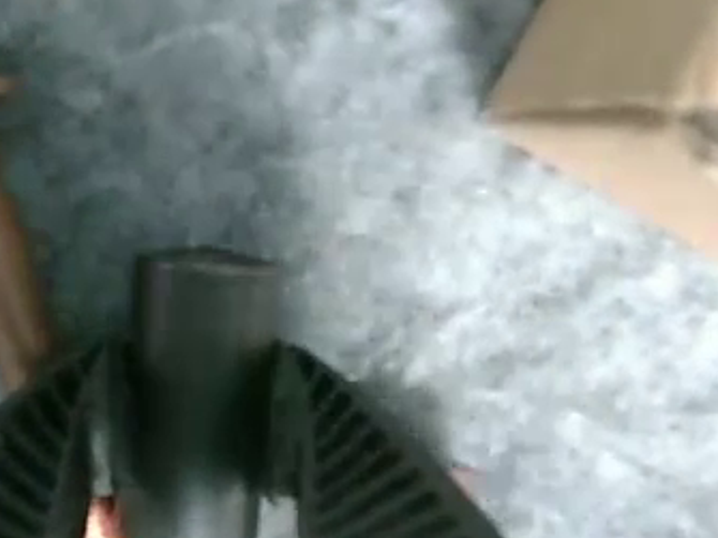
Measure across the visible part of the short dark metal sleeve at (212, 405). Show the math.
True size: about 1.8 cm
Endpoints: (118, 397), (266, 410)
Apparent size = sqrt((266 - 118)^2 + (410 - 397)^2) = 149 px
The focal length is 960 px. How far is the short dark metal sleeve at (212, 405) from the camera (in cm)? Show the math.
Distance = focal length * true size / apparent size = 960 * 1.8 / 149 = 11.6 cm
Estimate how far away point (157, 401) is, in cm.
11.2
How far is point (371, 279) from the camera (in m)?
0.126
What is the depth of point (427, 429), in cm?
12.8
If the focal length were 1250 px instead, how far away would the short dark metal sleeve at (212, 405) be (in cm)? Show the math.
Distance = focal length * true size / apparent size = 1250 * 1.8 / 149 = 15.1 cm
